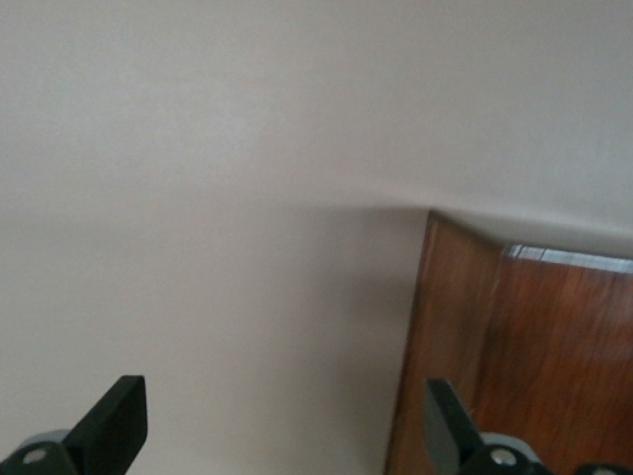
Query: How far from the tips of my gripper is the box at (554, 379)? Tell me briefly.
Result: It measures 21.8 centimeters.
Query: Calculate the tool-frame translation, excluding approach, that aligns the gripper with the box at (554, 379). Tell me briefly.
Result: Move 16.5 centimeters to the right and 5.0 centimeters down.
